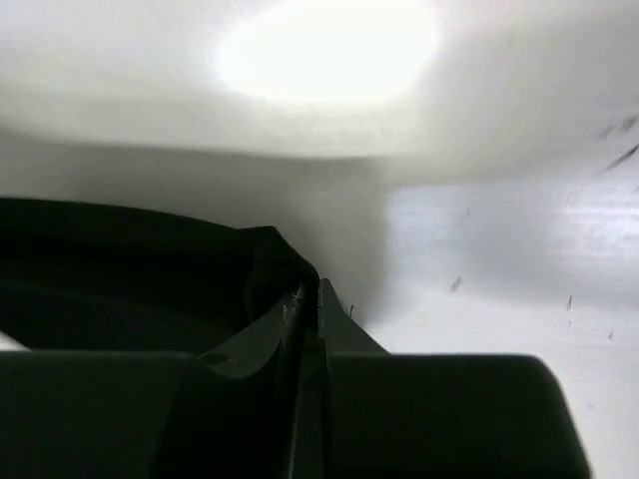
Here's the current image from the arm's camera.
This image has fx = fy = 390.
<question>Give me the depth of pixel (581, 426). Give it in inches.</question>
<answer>Pixel (581, 426) sits about 7.8 inches away.</answer>
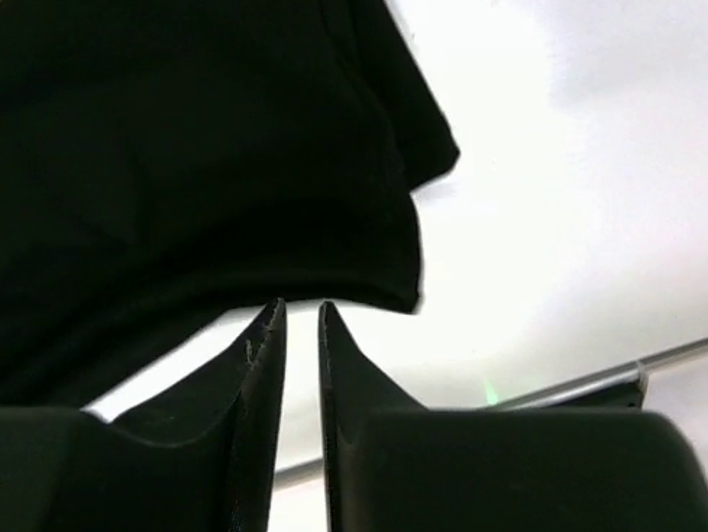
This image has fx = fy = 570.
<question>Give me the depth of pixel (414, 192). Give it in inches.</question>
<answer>Pixel (414, 192) sits about 11.1 inches away.</answer>
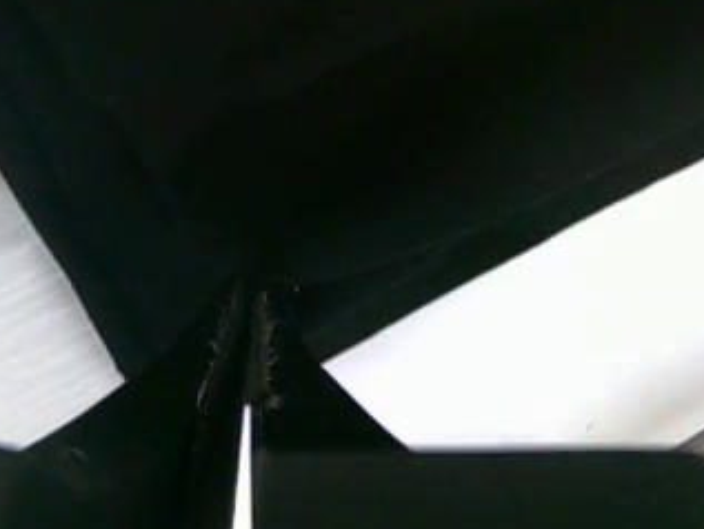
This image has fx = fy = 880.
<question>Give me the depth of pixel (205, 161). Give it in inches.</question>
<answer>Pixel (205, 161) sits about 6.0 inches away.</answer>
